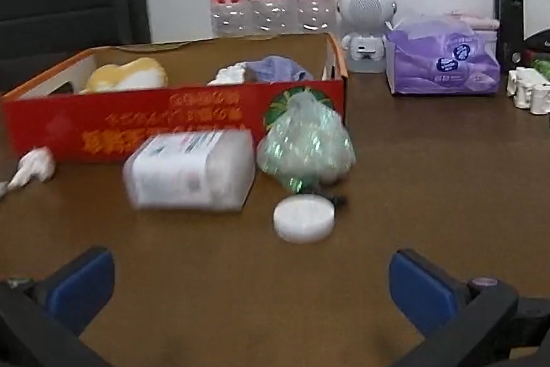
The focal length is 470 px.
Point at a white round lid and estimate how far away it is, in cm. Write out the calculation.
Pixel: (304, 219)
Edges: (272, 221), (334, 218)
Apparent span = sqrt((334 - 272)^2 + (221 - 218)^2) = 62 px
True span: about 3.9 cm
Depth = focal length * true span / apparent span = 470 * 3.9 / 62 = 29.6 cm
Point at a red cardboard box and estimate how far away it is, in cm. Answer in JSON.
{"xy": [75, 117], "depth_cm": 40.3}
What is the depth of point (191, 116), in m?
0.392
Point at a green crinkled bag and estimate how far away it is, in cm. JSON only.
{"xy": [307, 146], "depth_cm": 33.3}
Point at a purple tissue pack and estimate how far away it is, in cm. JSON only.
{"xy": [440, 60], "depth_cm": 51.3}
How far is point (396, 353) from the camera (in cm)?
19.8
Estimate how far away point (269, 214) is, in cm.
32.4
